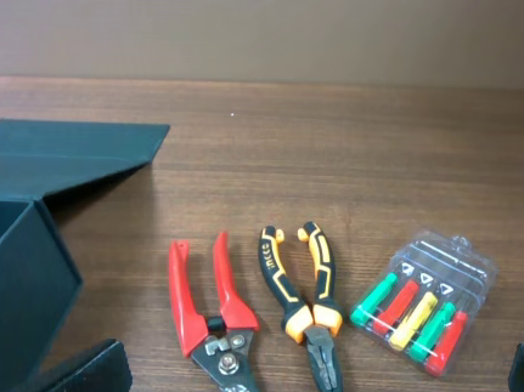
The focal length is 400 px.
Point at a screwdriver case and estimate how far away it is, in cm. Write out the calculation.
Pixel: (415, 311)
Edges: (387, 267), (472, 323)
Size in pixels = √((472 − 387)² + (323 − 267)²) = 102 px
Real size ≈ 7.3 cm
Depth = focal length × real size ÷ size in pixels = 400 × 7.3 ÷ 102 = 28.6 cm
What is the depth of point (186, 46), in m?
0.547
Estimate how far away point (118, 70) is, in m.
0.564
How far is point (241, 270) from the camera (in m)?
0.312
